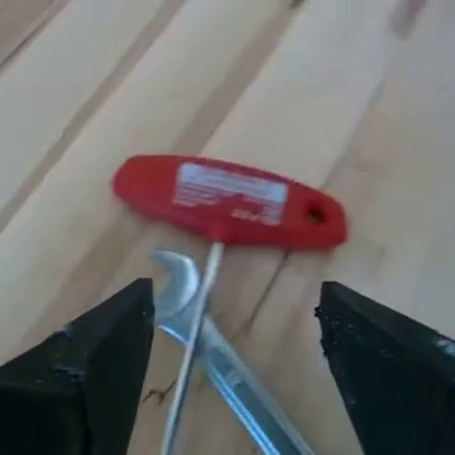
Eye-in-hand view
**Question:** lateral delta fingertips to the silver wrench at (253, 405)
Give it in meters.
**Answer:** 0.006 metres right

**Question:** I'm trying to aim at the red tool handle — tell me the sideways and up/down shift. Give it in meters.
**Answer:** 0.003 metres right; 0.018 metres up

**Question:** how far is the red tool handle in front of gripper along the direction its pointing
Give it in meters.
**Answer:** 0.029 metres

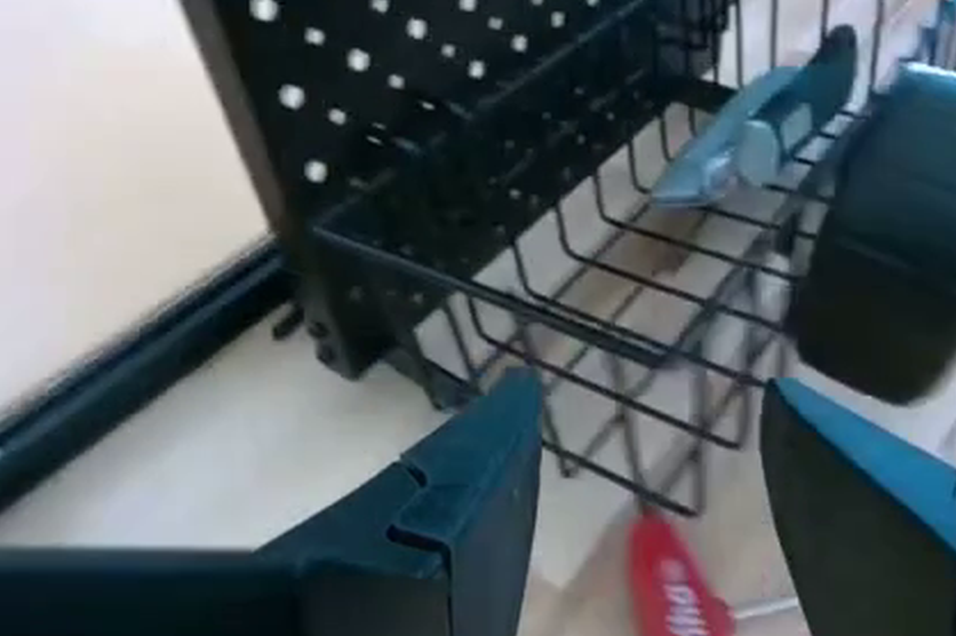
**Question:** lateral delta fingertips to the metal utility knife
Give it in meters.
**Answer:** 0.089 metres right

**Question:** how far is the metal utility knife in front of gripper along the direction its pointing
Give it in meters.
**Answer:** 0.274 metres

